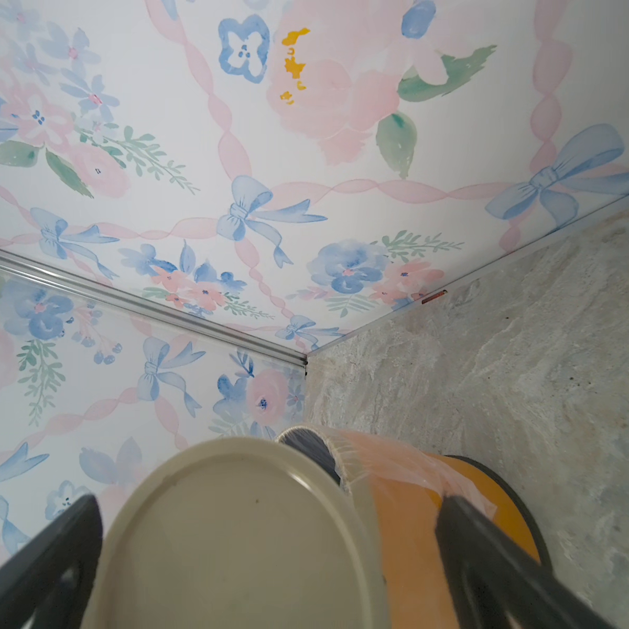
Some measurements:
- depth at the beige lid: 0.096 m
- end effector centering move for the beige lid: Left: 0.011 m, down: 0.008 m
